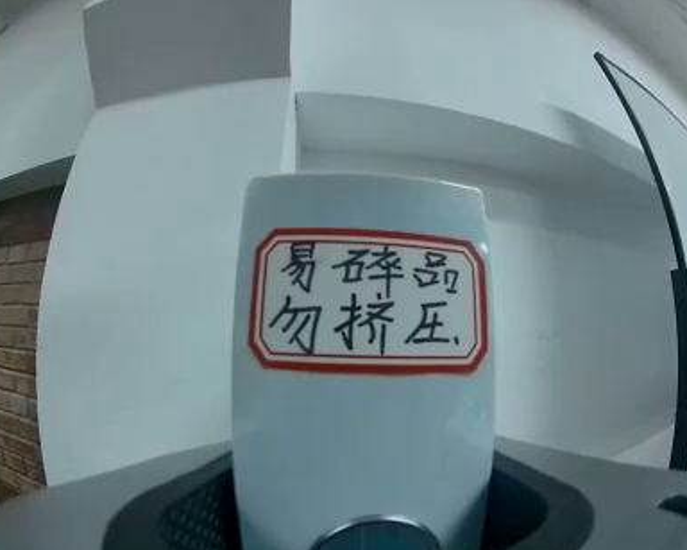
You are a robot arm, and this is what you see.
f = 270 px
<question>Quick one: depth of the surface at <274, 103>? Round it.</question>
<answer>The depth is 42 centimeters.</answer>
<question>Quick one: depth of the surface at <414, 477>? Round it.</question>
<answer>The depth is 6 centimeters.</answer>
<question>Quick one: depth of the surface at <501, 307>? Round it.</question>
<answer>The depth is 57 centimeters.</answer>
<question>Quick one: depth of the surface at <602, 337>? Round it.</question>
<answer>The depth is 58 centimeters.</answer>
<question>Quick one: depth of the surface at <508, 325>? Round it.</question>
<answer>The depth is 56 centimeters.</answer>
